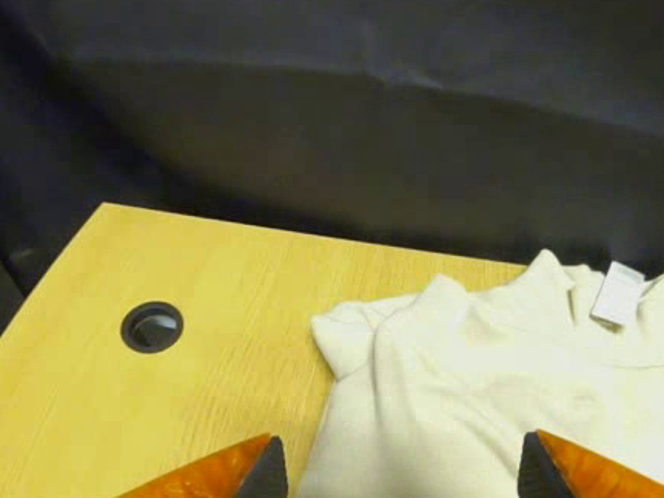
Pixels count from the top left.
> depth from camera for point (332, 484)
around 262 millimetres
> depth from camera for point (293, 80)
around 374 millimetres
> depth from camera for point (148, 228)
around 441 millimetres
> depth from camera for point (553, 133)
around 346 millimetres
> depth from camera for point (529, 491)
around 118 millimetres
